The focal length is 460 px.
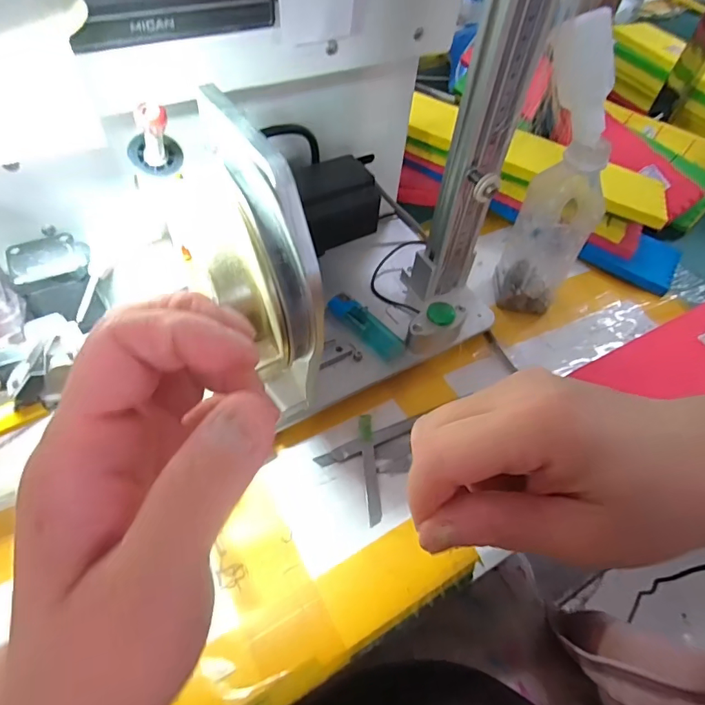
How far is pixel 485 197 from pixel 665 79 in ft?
1.876

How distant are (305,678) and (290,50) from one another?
1.239ft

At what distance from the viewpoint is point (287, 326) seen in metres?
0.217

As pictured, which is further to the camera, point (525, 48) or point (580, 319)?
point (580, 319)

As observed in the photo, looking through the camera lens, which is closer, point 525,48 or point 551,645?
point 525,48

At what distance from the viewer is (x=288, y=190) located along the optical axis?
214 mm

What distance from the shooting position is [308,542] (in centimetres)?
30.5

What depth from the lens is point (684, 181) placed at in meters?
0.531

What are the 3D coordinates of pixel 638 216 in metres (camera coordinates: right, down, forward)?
(0.302, -0.144, 0.484)

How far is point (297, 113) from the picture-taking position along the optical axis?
36.5cm

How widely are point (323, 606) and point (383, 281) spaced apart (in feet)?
0.895

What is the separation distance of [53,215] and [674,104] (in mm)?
811

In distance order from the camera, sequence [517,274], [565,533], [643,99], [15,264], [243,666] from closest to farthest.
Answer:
1. [565,533]
2. [243,666]
3. [15,264]
4. [517,274]
5. [643,99]

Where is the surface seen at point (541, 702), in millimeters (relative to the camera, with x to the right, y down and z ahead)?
(168, 311, 408)

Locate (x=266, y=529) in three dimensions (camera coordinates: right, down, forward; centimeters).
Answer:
(-5.8, 11.8, 30.6)

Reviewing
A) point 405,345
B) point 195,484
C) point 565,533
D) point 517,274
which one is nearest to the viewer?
point 195,484

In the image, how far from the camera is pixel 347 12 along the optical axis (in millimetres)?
287

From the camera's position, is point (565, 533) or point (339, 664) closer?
point (565, 533)

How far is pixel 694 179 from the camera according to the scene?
20.96 inches

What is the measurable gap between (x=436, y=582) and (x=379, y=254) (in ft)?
0.942

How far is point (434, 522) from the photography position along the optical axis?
0.159 metres

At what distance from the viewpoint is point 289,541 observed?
30.2 cm

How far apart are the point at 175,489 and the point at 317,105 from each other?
0.350 m
